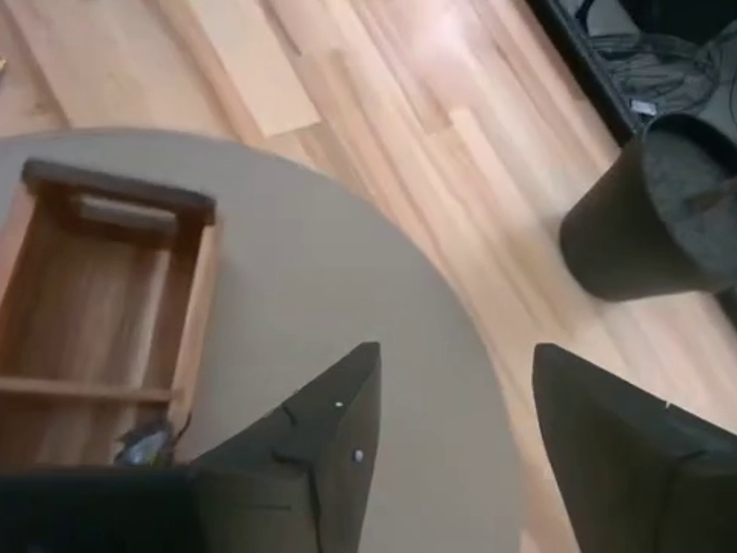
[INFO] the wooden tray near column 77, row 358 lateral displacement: left by 16.2 centimetres
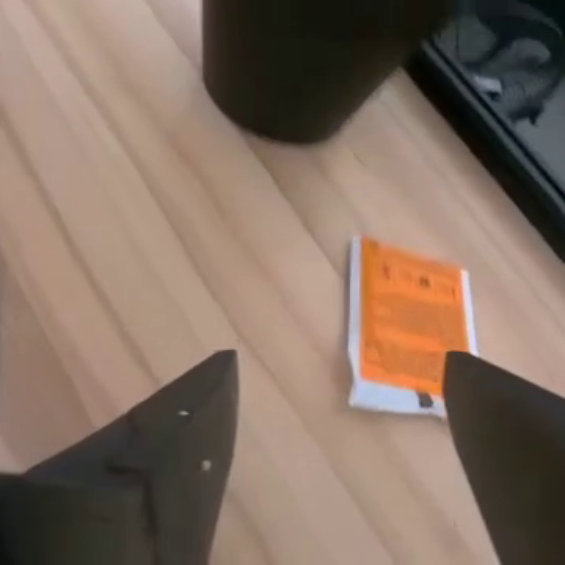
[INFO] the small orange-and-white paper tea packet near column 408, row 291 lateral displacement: right by 3.9 centimetres
